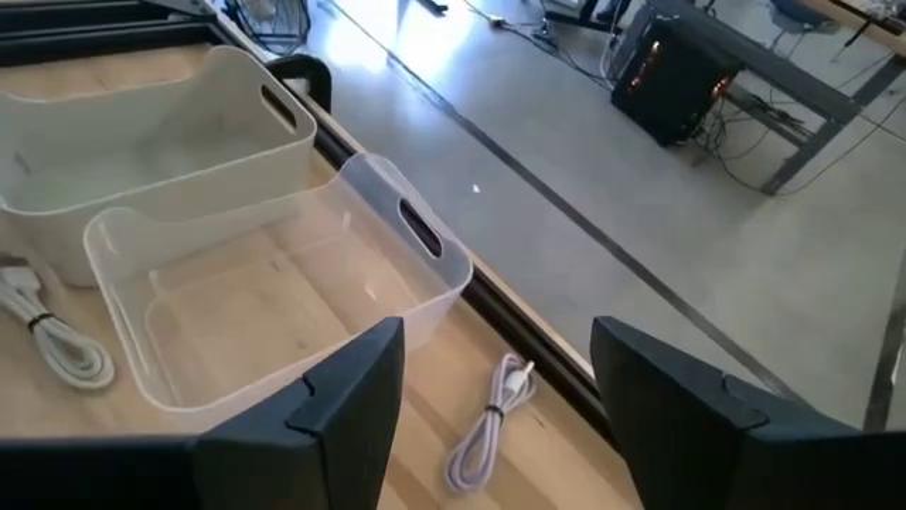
Need to align with the white bin near <184, 149>: what's my horizontal and vertical correction, in millimeters? A rough figure will do. 257mm to the left and 1mm up, roughly.
How far ahead of the fingertips is the white bin near <184, 149>, measured along the gripper's pointing direction, in millimeters? A rough figure will do. The white bin near <184, 149> is 314mm ahead.
